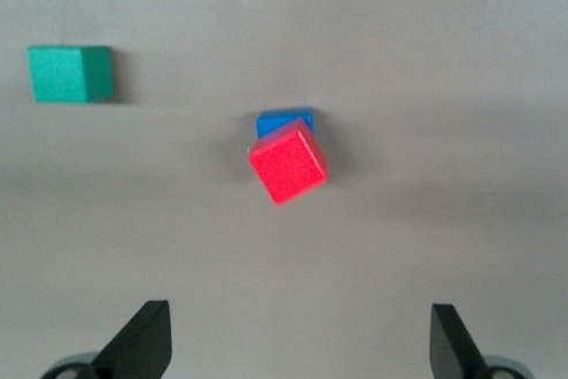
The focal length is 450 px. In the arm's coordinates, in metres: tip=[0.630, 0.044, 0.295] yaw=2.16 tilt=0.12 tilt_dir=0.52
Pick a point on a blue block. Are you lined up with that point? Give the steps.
Blue block: at (271, 120)
Spot straight below the gripper: (320, 170)
Gap right in the image: about -0.045 m
Gap up in the image: about 0.034 m
Image right, in the arm's axes = (cos(yaw), sin(yaw)) = (cos(2.16), sin(2.16)) = (-0.556, 0.831)
Image up, in the arm's axes = (-sin(yaw), cos(yaw)) = (-0.831, -0.556)
Move = gap right * image right + gap up * image up = -0.045 * (-0.556, 0.831) + 0.034 * (-0.831, -0.556) = (-0.003, -0.056) m
New position = tip + move = (0.630, 0.044) + (-0.003, -0.056) = (0.627, -0.012) m
Distance to move = sqrt((-0.003)^2 + (-0.056)^2) = 0.056 m
Lined up (within 0.02 m)? 0.056 >= 0.02, so no
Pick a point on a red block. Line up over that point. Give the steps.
Red block: at (287, 157)
Spot straight below the gripper: (320, 170)
Gap right in the image: about -0.027 m
Gap up in the image: about 0.011 m
Image right, in the arm's axes = (cos(yaw), sin(yaw)) = (cos(2.16), sin(2.16)) = (-0.556, 0.831)
Image up, in the arm's axes = (-sin(yaw), cos(yaw)) = (-0.831, -0.556)
Move = gap right * image right + gap up * image up = -0.027 * (-0.556, 0.831) + 0.011 * (-0.831, -0.556) = (0.006, -0.029) m
New position = tip + move = (0.630, 0.044) + (0.006, -0.029) = (0.636, 0.015) m
Distance to move = sqrt(0.006^2 + (-0.029)^2) = 0.030 m
Lined up before moving (within 0.02 m)? 0.030 >= 0.02, so no
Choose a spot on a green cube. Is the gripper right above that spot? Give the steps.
Green cube: at (68, 74)
Spot straight below the gripper: (320, 170)
Gap right in the image: about -0.221 m
Gap up in the image: about 0.078 m
Image right, in the arm's axes = (cos(yaw), sin(yaw)) = (cos(2.16), sin(2.16)) = (-0.556, 0.831)
Image up, in the arm's axes = (-sin(yaw), cos(yaw)) = (-0.831, -0.556)
Move = gap right * image right + gap up * image up = -0.221 * (-0.556, 0.831) + 0.078 * (-0.831, -0.556) = (0.058, -0.227) m
New position = tip + move = (0.630, 0.044) + (0.058, -0.227) = (0.688, -0.183) m
Distance to move = sqrt(0.058^2 + (-0.227)^2) = 0.234 m
Lined up (within 0.02 m)? 0.234 >= 0.02, so no
